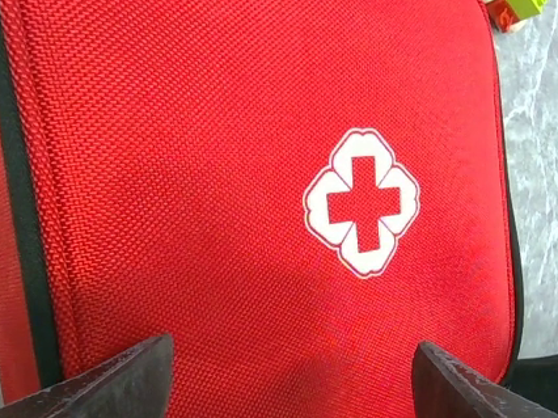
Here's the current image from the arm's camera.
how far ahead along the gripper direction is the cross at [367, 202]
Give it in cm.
7.8 centimetres
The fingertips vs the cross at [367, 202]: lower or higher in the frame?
lower
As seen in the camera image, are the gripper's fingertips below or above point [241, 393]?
above
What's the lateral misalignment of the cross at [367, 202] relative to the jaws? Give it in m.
right by 0.029 metres
